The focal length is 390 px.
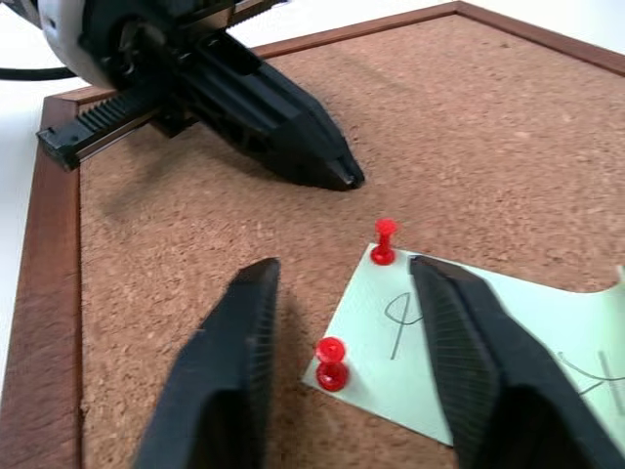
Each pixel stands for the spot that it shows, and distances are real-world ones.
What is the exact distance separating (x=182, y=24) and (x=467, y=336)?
120mm

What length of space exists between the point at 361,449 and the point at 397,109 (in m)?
0.150

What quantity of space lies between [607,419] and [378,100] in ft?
0.511

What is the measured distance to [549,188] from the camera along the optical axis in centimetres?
13.6

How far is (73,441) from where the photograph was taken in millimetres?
87

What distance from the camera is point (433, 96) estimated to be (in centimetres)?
19.0

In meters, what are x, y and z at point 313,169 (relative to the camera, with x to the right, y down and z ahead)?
(0.002, -0.023, 0.139)

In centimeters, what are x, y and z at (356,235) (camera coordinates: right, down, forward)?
(1.6, 0.1, 12.7)

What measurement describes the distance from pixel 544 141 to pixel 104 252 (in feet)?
0.573

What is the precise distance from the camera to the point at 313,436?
0.085 metres

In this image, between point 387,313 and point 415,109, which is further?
point 415,109

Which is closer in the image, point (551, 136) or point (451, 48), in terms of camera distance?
point (551, 136)

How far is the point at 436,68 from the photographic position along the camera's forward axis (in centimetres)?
21.2

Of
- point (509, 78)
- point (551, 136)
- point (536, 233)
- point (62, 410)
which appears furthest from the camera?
point (509, 78)

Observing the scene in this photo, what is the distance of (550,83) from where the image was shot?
0.191 m

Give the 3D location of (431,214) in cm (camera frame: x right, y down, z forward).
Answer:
(4.2, -0.7, 13.1)

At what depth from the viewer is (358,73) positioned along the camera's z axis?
0.216 m

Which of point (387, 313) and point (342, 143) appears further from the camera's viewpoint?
point (342, 143)

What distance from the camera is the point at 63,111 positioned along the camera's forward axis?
0.679 feet

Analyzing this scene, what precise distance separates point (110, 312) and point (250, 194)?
0.062 meters

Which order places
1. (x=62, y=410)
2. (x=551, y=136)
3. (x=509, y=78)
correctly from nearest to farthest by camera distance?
(x=62, y=410)
(x=551, y=136)
(x=509, y=78)

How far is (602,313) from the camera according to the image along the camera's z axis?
100 mm
